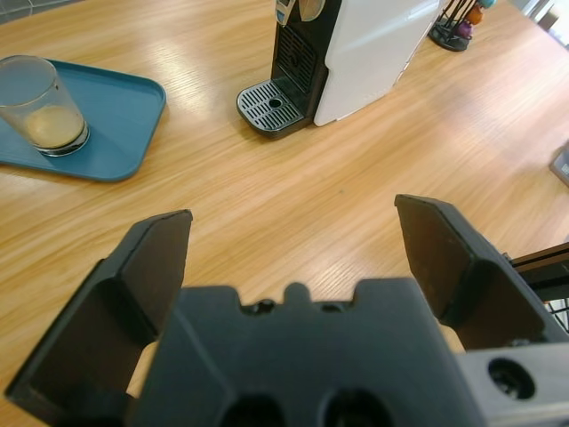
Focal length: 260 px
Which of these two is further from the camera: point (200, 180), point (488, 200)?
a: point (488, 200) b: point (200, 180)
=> a
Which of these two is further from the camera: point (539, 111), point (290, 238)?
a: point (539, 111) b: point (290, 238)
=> a
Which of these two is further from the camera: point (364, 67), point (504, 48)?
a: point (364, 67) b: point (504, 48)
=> b
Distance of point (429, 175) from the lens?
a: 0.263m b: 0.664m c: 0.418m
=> c
